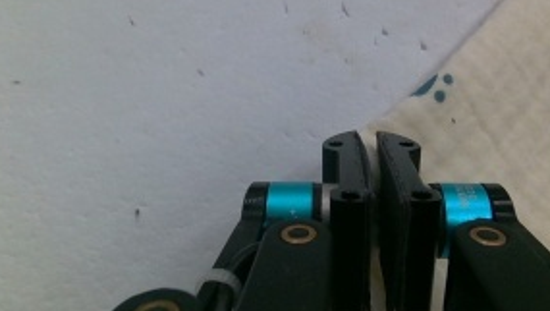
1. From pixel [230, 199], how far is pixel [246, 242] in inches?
1.6
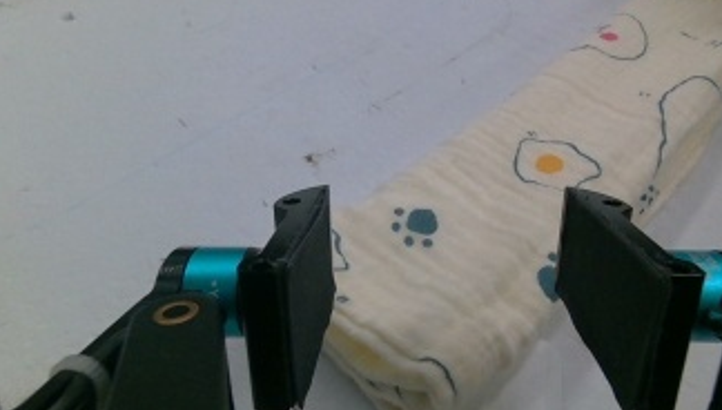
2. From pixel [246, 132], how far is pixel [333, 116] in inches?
1.5
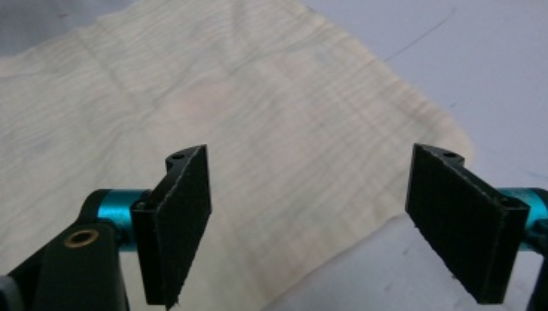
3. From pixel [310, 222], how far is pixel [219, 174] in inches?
2.3
